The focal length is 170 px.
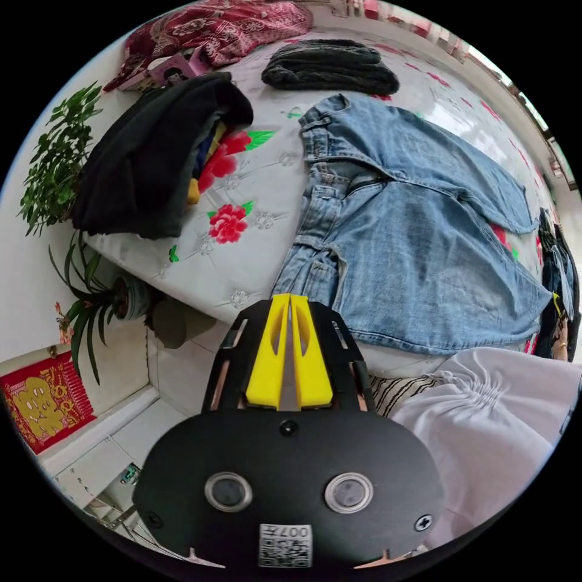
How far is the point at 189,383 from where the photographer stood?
1494mm

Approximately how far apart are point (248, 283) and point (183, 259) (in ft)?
0.579

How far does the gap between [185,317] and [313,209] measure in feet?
3.272

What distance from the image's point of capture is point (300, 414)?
0.051 m

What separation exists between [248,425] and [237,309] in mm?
311

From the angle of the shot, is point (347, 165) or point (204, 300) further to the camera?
point (204, 300)

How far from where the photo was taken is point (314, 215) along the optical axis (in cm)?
28.5

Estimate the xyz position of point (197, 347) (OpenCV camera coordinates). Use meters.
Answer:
(-0.900, 0.472, 1.403)

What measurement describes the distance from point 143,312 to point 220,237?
1.074m

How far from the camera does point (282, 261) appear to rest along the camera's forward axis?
325 millimetres

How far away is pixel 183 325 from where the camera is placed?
0.924 meters

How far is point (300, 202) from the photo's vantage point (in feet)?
1.042

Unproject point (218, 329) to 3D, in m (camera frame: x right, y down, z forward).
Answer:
(-0.626, 0.275, 1.324)

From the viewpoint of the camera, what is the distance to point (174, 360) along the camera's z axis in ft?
4.869

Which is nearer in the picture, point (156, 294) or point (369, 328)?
point (369, 328)

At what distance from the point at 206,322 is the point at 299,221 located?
1.115m

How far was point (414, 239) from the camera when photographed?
282mm

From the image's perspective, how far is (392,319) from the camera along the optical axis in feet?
1.006

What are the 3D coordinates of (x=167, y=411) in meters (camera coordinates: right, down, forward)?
(-1.718, 1.572, 1.606)

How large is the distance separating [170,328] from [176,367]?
35.79 inches
